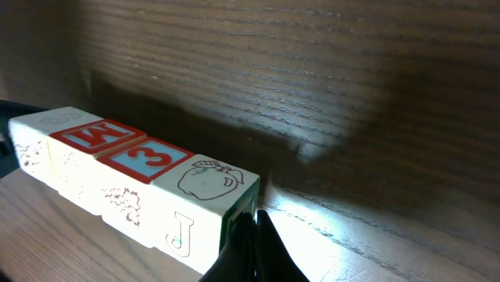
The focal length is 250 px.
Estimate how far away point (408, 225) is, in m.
0.091
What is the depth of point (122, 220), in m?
0.101
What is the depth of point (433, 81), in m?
0.079
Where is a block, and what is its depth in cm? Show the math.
Location: (32, 128)
Endpoints: (21, 168), (64, 107)
Size in the image = sqrt((64 - 21)**2 + (168 - 107)**2) = 75 px
Real size ~ 3.6 cm
Depth = focal length * real size / size in the image = 250 * 3.6 / 75 = 12.0 cm
